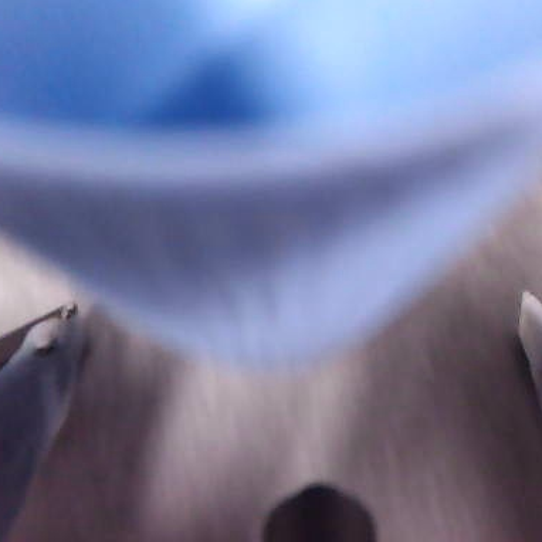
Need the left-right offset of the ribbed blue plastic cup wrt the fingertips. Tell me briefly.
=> 1.4 centimeters to the left, approximately.
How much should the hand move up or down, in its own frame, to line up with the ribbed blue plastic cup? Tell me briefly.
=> Roughly 4.2 centimeters up.
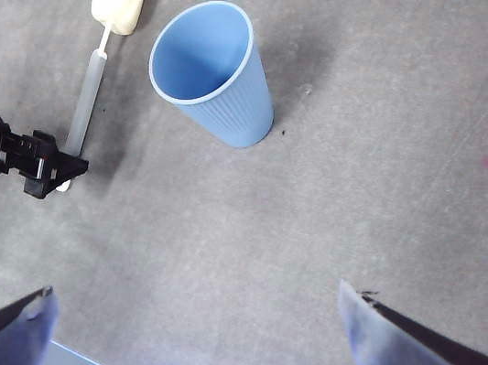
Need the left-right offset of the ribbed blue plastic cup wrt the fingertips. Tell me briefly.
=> 0.4 centimeters to the right, approximately.
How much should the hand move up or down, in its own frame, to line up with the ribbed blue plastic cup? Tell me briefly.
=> Roughly 6.3 centimeters up.
